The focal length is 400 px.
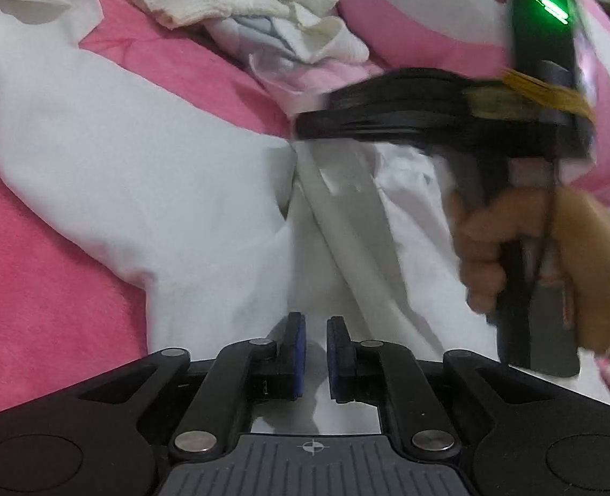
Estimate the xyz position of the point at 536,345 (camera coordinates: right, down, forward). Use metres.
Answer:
(0.107, 0.047, 0.160)

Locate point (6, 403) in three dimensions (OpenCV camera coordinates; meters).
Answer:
(-0.071, 0.038, 0.070)

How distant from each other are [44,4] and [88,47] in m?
0.05

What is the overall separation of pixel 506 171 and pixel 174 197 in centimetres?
14.2

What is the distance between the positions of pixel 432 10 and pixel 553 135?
41.4 centimetres

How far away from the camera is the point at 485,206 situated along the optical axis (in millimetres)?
167

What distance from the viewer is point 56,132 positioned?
128mm

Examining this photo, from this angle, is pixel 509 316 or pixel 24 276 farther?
pixel 509 316

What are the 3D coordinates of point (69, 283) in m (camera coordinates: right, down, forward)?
(-0.072, 0.011, 0.107)

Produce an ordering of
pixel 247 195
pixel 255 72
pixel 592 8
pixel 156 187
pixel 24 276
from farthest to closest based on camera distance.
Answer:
pixel 592 8
pixel 255 72
pixel 247 195
pixel 156 187
pixel 24 276

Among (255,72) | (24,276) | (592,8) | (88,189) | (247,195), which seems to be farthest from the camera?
(592,8)

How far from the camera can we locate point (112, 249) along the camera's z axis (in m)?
0.12

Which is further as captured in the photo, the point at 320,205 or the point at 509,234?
the point at 320,205

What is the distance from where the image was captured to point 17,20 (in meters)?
0.14

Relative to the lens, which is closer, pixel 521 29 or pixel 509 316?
pixel 521 29

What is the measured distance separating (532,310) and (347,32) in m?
0.31

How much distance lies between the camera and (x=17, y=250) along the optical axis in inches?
3.90

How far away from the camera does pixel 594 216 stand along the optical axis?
0.14 meters

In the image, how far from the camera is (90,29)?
0.709 feet

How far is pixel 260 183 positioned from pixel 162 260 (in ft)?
0.27

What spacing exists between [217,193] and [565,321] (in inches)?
6.70

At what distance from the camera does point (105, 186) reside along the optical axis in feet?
0.43

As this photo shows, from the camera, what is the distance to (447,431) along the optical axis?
0.208 ft
